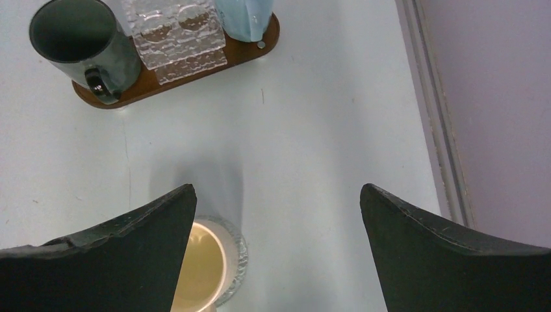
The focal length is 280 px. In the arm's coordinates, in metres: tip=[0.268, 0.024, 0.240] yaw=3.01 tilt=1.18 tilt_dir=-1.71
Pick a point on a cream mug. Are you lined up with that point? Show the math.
Cream mug: at (211, 258)
Where the gripper would land if it went straight down: (273, 220)
Offset right in the image ≈ -0.076 m
Offset up in the image ≈ -0.047 m
Image right, in the arm's axes = (cos(yaw), sin(yaw)) = (cos(3.01), sin(3.01)) = (-0.991, 0.131)
Image up, in the arm's axes = (-sin(yaw), cos(yaw)) = (-0.131, -0.991)
Move = offset right * image right + offset up * image up = -0.076 * (-0.991, 0.131) + (-0.047) * (-0.131, -0.991) = (0.081, 0.037) m
Goal = tip + move = (0.268, 0.024) + (0.081, 0.037) = (0.349, 0.061) m
Length of the move = sqrt(0.081^2 + 0.037^2) = 0.089 m
Lined up (within 0.02 m)? 0.089 >= 0.02, so no
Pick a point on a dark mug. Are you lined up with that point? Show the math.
Dark mug: at (79, 39)
Where the gripper would land if it went straight down: (273, 220)
Offset right in the image ≈ -0.244 m
Offset up in the image ≈ 0.213 m
Image right, in the arm's axes = (cos(yaw), sin(yaw)) = (cos(3.01), sin(3.01)) = (-0.991, 0.131)
Image up, in the arm's axes = (-sin(yaw), cos(yaw)) = (-0.131, -0.991)
Move = offset right * image right + offset up * image up = -0.244 * (-0.991, 0.131) + 0.213 * (-0.131, -0.991) = (0.214, -0.243) m
Goal = tip + move = (0.268, 0.024) + (0.214, -0.243) = (0.482, -0.219) m
Length of the move = sqrt(0.214^2 + (-0.243)^2) = 0.324 m
Lined up (within 0.02 m)? 0.324 >= 0.02, so no
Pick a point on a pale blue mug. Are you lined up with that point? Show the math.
Pale blue mug: at (243, 14)
Where the gripper would land if it went straight down: (273, 220)
Offset right in the image ≈ -0.038 m
Offset up in the image ≈ 0.232 m
Image right, in the arm's axes = (cos(yaw), sin(yaw)) = (cos(3.01), sin(3.01)) = (-0.991, 0.131)
Image up, in the arm's axes = (-sin(yaw), cos(yaw)) = (-0.131, -0.991)
Move = offset right * image right + offset up * image up = -0.038 * (-0.991, 0.131) + 0.232 * (-0.131, -0.991) = (0.007, -0.235) m
Goal = tip + move = (0.268, 0.024) + (0.007, -0.235) = (0.275, -0.211) m
Length of the move = sqrt(0.007^2 + (-0.235)^2) = 0.235 m
Lined up (within 0.02 m)? 0.235 >= 0.02, so no
